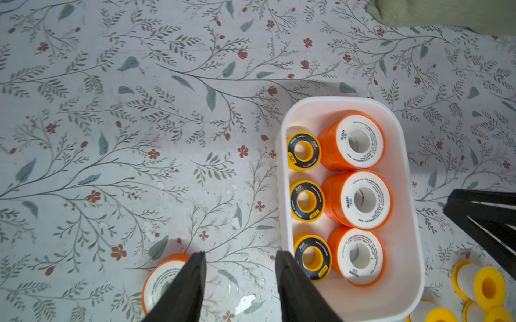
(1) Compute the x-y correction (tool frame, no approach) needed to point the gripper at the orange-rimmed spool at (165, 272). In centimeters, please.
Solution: left: 9.6; down: 12.3
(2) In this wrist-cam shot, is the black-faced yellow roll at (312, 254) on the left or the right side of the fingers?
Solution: right
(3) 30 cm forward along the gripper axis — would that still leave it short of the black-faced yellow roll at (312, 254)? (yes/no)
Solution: No
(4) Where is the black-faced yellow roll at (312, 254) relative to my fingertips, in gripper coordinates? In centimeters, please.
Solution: right: 9.3; down: 13.5; forward: 10.5
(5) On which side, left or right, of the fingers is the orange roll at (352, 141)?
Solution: right
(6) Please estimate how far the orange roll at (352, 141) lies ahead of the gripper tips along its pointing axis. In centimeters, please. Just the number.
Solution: 17.2
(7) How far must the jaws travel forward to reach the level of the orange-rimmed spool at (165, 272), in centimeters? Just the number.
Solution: 7.4
